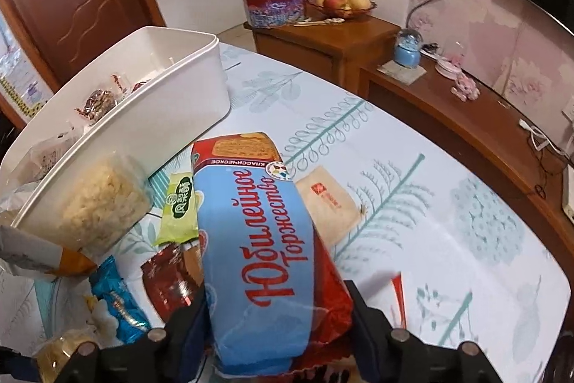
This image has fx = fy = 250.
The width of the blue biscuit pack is 5.2 centimeters.
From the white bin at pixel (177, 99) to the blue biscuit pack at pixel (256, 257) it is 16.6 centimeters.
